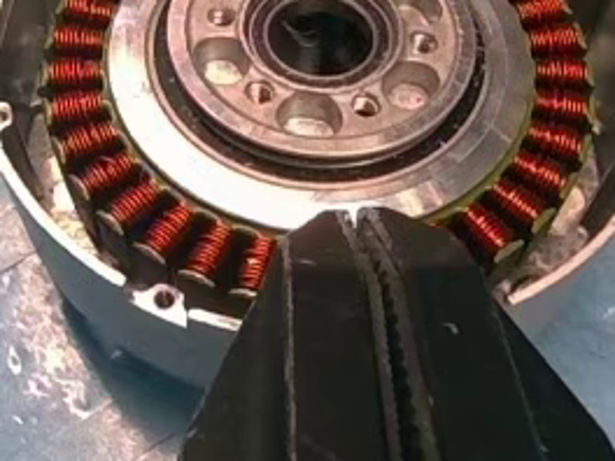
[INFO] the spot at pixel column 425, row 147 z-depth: 4.8 inches
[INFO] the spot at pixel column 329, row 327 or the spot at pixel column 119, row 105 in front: the spot at pixel column 329, row 327
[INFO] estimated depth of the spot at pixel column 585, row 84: 5.2 inches
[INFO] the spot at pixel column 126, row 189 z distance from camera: 4.7 inches
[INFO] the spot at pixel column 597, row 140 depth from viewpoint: 5.2 inches
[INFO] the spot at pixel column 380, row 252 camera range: 3.4 inches
